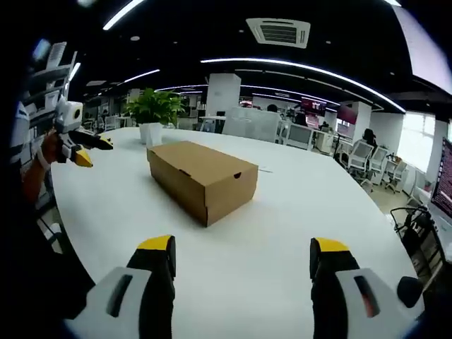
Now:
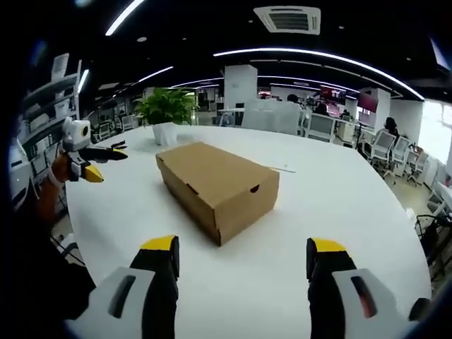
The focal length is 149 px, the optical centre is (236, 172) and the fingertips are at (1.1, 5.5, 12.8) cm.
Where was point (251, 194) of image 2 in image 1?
[234, 180]
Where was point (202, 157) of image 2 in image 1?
[191, 151]
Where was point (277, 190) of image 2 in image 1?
[255, 182]
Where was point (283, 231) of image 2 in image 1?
[262, 218]
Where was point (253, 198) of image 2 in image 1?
[236, 185]
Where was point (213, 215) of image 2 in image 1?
[204, 194]
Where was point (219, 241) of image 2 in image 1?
[206, 223]
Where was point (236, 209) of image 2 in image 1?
[222, 192]
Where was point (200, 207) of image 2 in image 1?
[191, 189]
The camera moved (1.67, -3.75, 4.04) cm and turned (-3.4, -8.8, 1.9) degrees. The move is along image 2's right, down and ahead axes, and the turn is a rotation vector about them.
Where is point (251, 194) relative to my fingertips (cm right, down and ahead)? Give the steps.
Same point in image 1: (234, 180)
Lens distortion: small
Corrected for the turn = (234, 180) rotated by (3.4, 8.8, -1.9) degrees = (257, 171)
Shift in y = 171 − 194 = -23 px
Pixels from centre = 171 − 172 = -1 px
Depth = (focal length × move down − pixels from centre × move ahead) / shift = (149 × (-3.75) − (-1) × 4.04) / (-23) = (-558.75 − (-4.04)) / (-23) = -554.71 / (-23) = 24.1 cm
Right of the camera = (x − centre x) × depth / focal length = (251 − 236) × 24.1 / 149 = 2.4 cm
Down from the camera = (y − centre y) × depth / focal length = (194 − 172) × 24.1 / 149 = 3.6 cm
Offset = (right, down, depth) − fingertips = (2.4, 3.6, 24.1) − (1.1, 5.5, 12.8) = (1.3, -1.9, 11.3) cm
Between the fingers? no
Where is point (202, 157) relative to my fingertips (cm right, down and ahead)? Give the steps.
Same point in image 1: (191, 151)
Lens distortion: small
Corrected for the turn = (191, 151) rotated by (3.4, 8.8, -1.9) degrees = (214, 144)
Shift in y = 144 − 157 = -13 px
Pixels from centre = 144 − 172 = -28 px
Depth = (focal length × move down − pixels from centre × move ahead) / shift = (149 × (-3.75) − (-28) × 4.04) / (-13) = (-558.75 − (-113.12)) / (-13) = -445.63 / (-13) = 34.3 cm
Right of the camera ≈ -8.1 cm
Down from the camera ≈ -3.6 cm
Offset = (right, down, depth) − fingertips = (-8.1, -3.6, 34.3) − (1.1, 5.5, 12.8) = (-9.2, -9.1, 21.5) cm
Between the fingers? no
